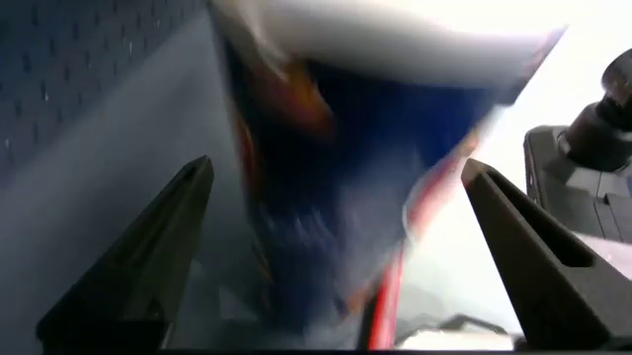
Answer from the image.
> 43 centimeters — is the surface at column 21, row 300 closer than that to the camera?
yes
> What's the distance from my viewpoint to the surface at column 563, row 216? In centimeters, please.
about 41.8 centimeters
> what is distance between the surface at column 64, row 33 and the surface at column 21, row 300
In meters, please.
about 0.218 meters
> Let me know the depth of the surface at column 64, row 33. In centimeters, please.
about 27.4 centimeters
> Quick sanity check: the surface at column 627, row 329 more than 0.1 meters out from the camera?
no
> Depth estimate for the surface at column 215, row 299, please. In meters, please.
about 0.211 meters
